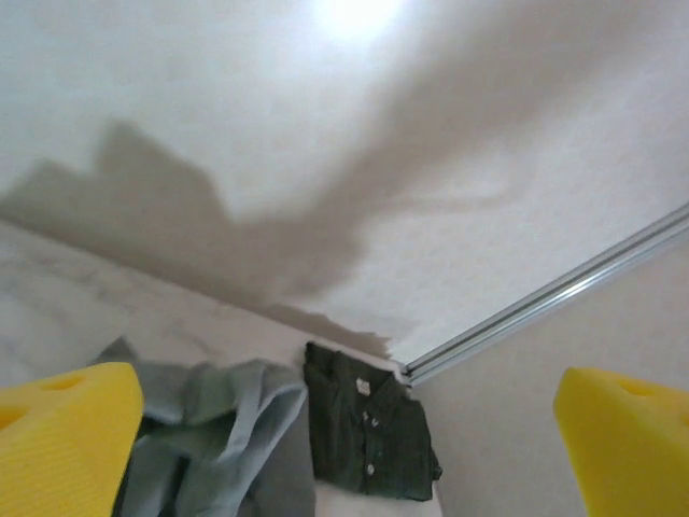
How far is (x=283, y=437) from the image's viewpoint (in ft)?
1.575

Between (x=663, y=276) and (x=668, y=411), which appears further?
(x=663, y=276)

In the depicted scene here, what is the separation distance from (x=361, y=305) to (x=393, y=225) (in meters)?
0.197

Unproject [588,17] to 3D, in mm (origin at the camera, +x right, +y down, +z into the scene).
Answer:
(246, -240, 419)

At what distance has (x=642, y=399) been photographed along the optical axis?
75mm

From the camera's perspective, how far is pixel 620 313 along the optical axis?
0.752 m

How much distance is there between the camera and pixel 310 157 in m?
0.481

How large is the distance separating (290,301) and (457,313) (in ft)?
1.158

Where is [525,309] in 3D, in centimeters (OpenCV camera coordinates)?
(37.2, 10.8, 85.5)

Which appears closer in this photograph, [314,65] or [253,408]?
[253,408]

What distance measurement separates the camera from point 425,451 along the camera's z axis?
711 millimetres

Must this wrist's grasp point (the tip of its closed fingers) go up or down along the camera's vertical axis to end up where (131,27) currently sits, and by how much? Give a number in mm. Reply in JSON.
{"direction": "up", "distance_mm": 220}

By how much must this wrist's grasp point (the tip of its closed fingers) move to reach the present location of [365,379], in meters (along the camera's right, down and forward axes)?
(0.038, 0.185, 0.639)

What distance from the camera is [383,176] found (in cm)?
52.5

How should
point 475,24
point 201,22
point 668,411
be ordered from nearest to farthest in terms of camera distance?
point 668,411 < point 201,22 < point 475,24

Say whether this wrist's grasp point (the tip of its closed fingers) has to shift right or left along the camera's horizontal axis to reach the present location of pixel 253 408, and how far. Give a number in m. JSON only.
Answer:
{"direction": "left", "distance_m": 0.071}

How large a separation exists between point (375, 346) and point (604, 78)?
1.972ft

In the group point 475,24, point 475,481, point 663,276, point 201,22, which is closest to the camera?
point 201,22

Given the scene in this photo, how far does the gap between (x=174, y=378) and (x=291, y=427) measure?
0.176 metres

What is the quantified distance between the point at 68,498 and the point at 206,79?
0.387 meters

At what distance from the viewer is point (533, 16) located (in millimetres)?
406

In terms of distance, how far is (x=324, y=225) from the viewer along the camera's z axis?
0.572 metres

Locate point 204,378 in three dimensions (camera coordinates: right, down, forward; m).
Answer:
(-0.116, 0.102, 0.351)

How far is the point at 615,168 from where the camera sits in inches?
23.87

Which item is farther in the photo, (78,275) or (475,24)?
(78,275)

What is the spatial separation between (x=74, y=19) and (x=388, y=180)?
34.9 cm

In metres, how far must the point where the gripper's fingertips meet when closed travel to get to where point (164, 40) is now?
0.374
